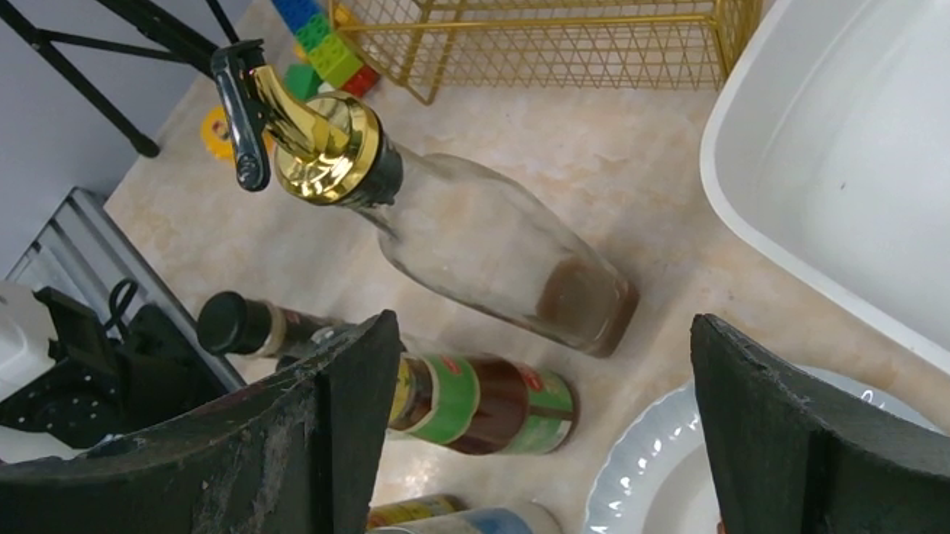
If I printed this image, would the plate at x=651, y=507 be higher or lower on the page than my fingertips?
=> lower
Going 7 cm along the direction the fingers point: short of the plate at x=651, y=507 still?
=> no
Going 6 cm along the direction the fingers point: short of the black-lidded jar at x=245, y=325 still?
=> yes
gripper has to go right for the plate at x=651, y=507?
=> yes
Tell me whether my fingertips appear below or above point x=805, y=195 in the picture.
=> below
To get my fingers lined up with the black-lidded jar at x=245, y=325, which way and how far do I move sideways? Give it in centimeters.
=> 19.3 cm left
